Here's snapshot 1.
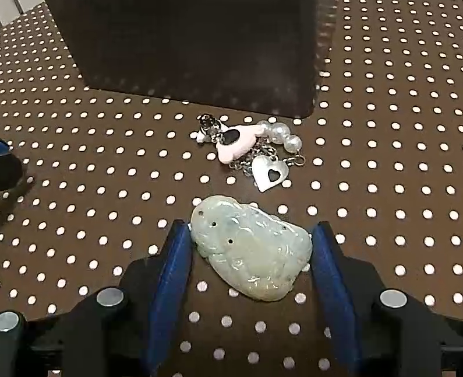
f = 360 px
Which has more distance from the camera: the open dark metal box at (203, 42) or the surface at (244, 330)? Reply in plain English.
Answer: Between the surface at (244, 330) and the open dark metal box at (203, 42), the greater distance from the camera belongs to the open dark metal box at (203, 42).
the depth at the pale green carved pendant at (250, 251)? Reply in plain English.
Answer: The scene depth at the pale green carved pendant at (250, 251) is 12 cm.
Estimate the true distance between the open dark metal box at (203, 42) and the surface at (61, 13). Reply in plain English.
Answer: The open dark metal box at (203, 42) and the surface at (61, 13) sit about 9 cm from each other.
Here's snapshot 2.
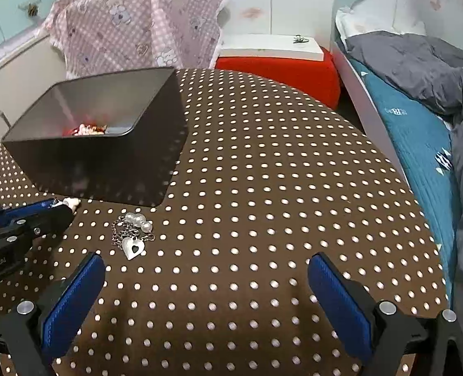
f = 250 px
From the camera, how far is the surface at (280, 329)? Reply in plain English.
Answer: The z-distance from the camera to the surface at (280, 329) is 12 cm.
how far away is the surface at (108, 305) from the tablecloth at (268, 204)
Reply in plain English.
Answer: The estimated distance from the surface at (108, 305) to the tablecloth at (268, 204) is 13 cm.
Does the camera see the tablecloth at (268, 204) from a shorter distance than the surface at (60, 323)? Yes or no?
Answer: No
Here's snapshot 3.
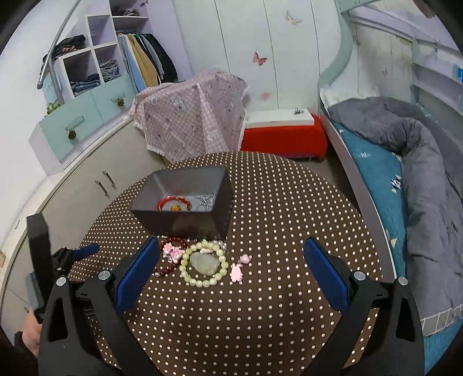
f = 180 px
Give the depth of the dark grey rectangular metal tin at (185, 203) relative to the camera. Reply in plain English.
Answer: The dark grey rectangular metal tin at (185, 203) sits 32 cm from the camera.
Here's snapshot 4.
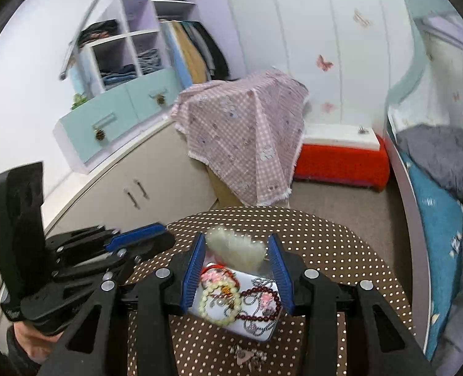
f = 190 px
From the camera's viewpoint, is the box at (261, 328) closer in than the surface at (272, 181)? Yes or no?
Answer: Yes
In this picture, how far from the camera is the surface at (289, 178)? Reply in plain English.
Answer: From the lens, the surface at (289, 178) is about 110 cm away.
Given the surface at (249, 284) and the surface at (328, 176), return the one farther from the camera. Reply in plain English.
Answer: Of the surface at (249, 284) and the surface at (328, 176), the one with the larger depth is the surface at (328, 176).
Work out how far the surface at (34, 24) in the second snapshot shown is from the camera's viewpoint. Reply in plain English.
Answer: The distance between the lens and the surface at (34, 24) in the second snapshot shown is 64 cm.
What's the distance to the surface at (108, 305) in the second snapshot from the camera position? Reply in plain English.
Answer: The surface at (108, 305) in the second snapshot is at a depth of 13 cm.
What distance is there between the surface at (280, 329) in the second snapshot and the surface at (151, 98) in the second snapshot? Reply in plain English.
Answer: Measured point to point, the surface at (280, 329) in the second snapshot and the surface at (151, 98) in the second snapshot are 16 cm apart.
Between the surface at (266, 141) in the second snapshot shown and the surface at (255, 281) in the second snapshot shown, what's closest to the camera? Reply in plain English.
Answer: Between the surface at (266, 141) in the second snapshot shown and the surface at (255, 281) in the second snapshot shown, the one more in the foreground is the surface at (255, 281) in the second snapshot shown.
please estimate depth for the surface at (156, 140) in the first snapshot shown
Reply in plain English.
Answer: The estimated depth of the surface at (156, 140) in the first snapshot shown from the camera is 17 cm.
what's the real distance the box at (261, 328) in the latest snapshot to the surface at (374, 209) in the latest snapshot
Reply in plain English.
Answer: The direct distance between the box at (261, 328) in the latest snapshot and the surface at (374, 209) in the latest snapshot works out to 125 cm.
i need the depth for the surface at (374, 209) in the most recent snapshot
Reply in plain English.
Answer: The distance from the camera to the surface at (374, 209) in the most recent snapshot is 102 cm.
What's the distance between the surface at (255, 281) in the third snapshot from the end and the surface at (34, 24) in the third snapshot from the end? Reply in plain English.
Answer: The real-world distance between the surface at (255, 281) in the third snapshot from the end and the surface at (34, 24) in the third snapshot from the end is approximately 120 cm.
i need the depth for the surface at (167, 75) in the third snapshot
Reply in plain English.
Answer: The image puts the surface at (167, 75) in the third snapshot at a depth of 119 cm.
